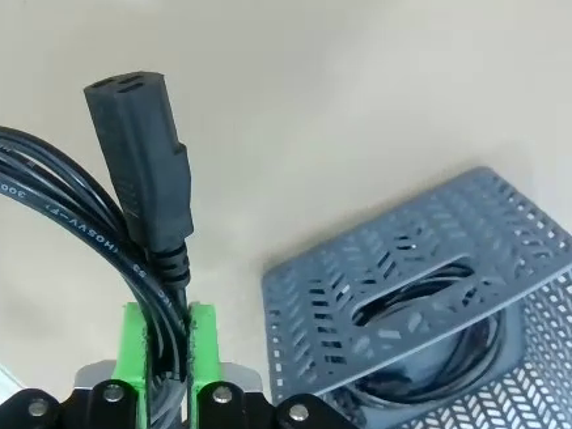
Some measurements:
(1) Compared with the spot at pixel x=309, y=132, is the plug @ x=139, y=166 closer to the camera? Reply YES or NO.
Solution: YES.
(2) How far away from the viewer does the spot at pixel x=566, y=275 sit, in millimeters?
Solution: 291 millimeters.
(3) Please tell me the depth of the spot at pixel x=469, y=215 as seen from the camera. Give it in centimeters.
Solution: 30.5 centimeters.
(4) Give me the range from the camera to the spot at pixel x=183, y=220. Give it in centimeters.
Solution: 12.0 centimeters.
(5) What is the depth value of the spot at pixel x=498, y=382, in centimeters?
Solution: 48.3 centimeters.
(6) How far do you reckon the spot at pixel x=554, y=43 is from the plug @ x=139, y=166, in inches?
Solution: 12.5 inches.
